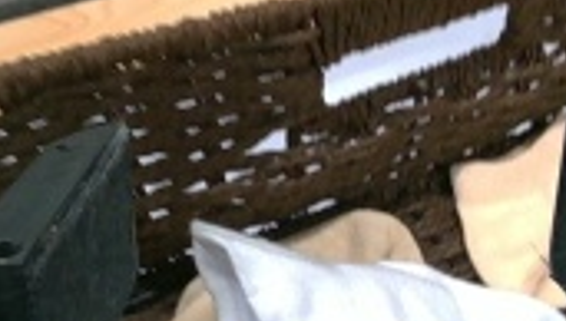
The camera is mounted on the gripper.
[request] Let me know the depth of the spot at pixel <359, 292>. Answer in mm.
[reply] 204 mm.
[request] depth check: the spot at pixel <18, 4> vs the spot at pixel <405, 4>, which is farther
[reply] The spot at pixel <18, 4>.
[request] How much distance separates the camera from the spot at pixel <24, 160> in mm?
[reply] 205 mm.
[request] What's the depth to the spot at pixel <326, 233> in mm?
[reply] 272 mm.
